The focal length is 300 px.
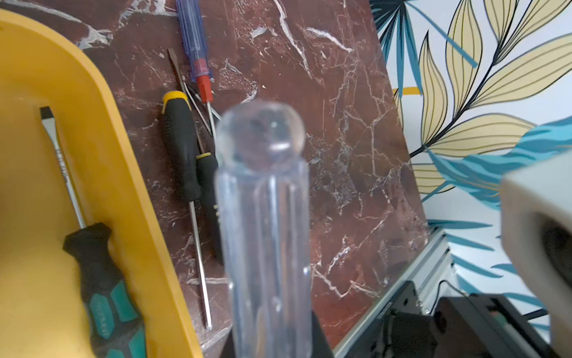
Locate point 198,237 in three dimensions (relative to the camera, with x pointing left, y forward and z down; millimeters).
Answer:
(75, 262, 46)

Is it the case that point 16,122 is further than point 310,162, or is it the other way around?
point 310,162

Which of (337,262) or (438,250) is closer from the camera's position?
(337,262)

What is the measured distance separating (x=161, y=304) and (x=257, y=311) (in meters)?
0.146

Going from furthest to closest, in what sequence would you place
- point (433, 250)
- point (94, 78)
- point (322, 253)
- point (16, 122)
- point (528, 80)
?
point (433, 250)
point (528, 80)
point (322, 253)
point (16, 122)
point (94, 78)

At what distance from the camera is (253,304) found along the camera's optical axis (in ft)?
0.219

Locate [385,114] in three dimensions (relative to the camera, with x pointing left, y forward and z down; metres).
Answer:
(-0.189, 0.583, -0.118)

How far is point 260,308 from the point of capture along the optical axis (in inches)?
2.62

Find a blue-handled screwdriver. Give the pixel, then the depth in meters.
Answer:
(192,29), 0.272 meters

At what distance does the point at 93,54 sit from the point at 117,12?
4.5 centimetres

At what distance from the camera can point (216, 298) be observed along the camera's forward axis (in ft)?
0.896

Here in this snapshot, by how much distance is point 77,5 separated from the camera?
216mm

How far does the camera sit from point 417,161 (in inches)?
27.27

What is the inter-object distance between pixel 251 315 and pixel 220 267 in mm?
224

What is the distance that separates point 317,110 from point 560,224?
14.30 inches

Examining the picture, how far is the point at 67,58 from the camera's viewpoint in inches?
6.11

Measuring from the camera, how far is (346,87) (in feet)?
1.616

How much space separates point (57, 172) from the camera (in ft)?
0.632
